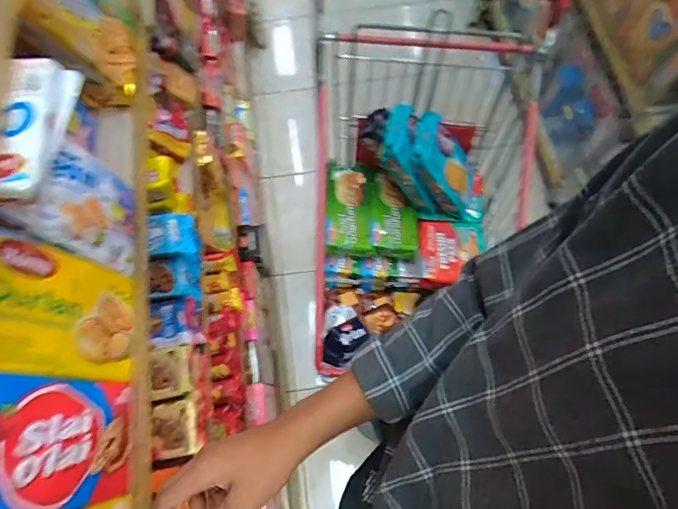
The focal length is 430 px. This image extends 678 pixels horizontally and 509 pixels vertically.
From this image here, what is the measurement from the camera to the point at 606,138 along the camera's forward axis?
53.55 inches

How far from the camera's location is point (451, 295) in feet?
1.343

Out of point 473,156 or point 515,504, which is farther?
point 473,156

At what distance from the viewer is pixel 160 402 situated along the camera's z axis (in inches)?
24.00

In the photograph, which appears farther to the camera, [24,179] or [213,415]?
[213,415]

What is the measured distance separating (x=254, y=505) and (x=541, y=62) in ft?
2.834

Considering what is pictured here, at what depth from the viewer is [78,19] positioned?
51.0 cm

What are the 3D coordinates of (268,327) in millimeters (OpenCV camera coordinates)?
(-212, 222, 1294)

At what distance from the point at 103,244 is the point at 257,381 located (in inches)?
29.04

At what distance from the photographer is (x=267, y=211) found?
1.490 m

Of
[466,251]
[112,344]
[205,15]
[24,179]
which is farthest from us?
[205,15]

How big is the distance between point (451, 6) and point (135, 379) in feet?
2.822

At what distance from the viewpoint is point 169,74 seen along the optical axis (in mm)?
839

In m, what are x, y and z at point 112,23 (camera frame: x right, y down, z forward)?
(-0.302, -0.307, 0.566)

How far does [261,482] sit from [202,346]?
0.369 metres

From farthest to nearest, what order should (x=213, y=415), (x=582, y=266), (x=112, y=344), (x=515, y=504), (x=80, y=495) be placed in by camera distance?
(x=213, y=415) → (x=112, y=344) → (x=80, y=495) → (x=515, y=504) → (x=582, y=266)

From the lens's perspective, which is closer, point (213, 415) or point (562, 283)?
point (562, 283)

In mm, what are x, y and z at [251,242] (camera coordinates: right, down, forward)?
(-248, -34, 1203)

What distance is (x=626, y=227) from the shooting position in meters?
0.230

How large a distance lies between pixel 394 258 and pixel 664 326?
0.718 metres

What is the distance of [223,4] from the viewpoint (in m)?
1.584

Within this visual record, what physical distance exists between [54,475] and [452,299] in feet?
1.213

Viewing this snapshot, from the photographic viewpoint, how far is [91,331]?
1.397ft
